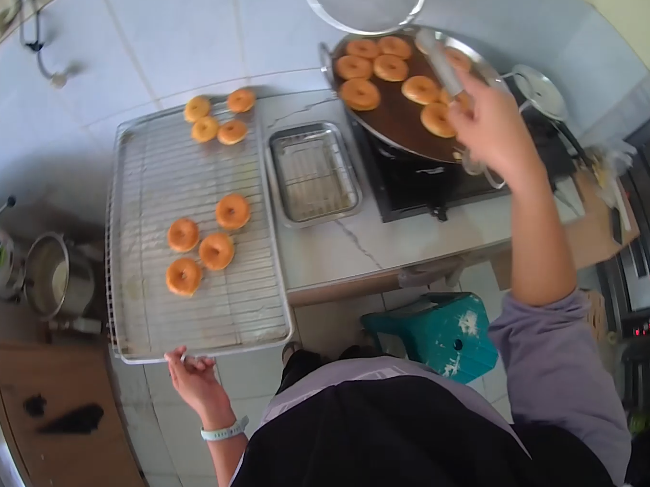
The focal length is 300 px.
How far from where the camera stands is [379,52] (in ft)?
1.653

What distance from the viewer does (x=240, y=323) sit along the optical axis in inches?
21.35

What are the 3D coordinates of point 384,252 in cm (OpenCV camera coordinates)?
(12.6, 1.9, 61.7)

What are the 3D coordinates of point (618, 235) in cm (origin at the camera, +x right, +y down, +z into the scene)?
(106.7, -1.4, 67.8)

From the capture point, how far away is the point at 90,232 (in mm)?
798

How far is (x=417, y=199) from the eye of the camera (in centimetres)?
61.2

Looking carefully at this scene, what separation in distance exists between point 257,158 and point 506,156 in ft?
1.738

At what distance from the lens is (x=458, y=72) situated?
266 millimetres

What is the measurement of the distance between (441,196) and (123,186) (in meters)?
0.789

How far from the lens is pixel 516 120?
21.8 cm

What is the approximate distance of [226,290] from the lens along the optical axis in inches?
22.22

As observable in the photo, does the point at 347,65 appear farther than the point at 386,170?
No

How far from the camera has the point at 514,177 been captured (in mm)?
227

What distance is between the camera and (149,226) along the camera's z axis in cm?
58.9

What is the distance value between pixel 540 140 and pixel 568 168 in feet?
0.600

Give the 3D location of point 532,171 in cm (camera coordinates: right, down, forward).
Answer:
(19.1, -6.5, 21.8)

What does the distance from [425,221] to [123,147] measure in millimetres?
812

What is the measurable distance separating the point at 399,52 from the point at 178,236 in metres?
0.595

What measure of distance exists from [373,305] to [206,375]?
3.201 ft
